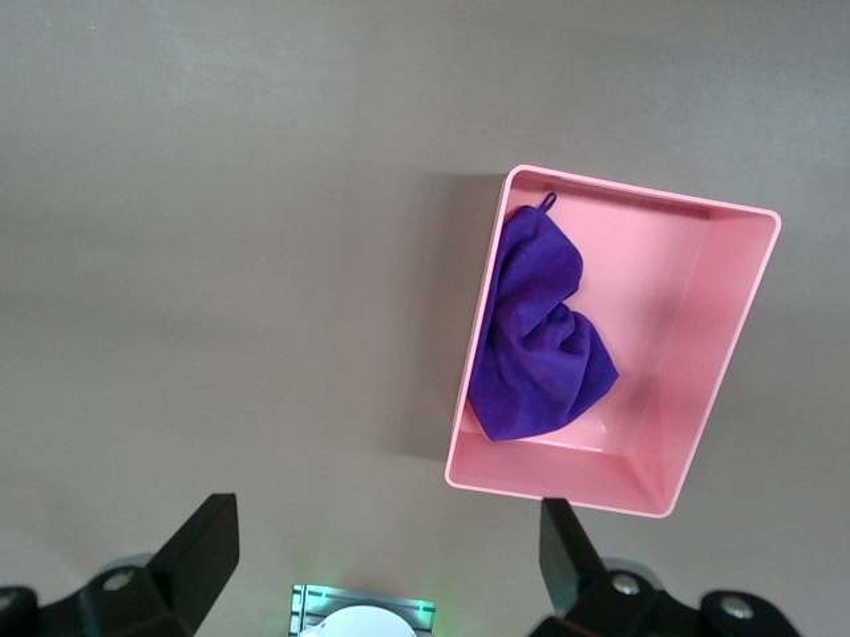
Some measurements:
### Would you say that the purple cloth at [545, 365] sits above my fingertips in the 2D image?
yes

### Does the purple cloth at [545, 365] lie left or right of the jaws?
right

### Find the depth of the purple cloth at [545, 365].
532 millimeters

